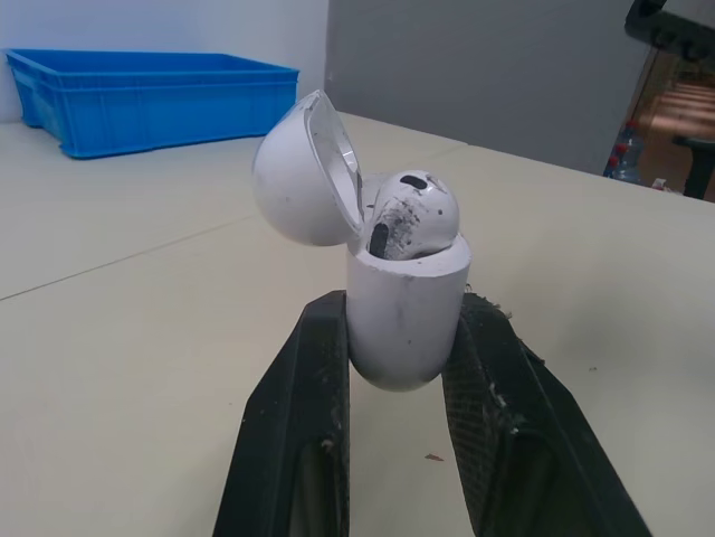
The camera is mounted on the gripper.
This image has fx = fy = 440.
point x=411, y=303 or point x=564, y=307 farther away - Point x=564, y=307
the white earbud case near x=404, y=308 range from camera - 6.8 centimetres
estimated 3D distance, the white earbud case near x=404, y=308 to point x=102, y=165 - 45.9 centimetres
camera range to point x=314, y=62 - 82.3 centimetres
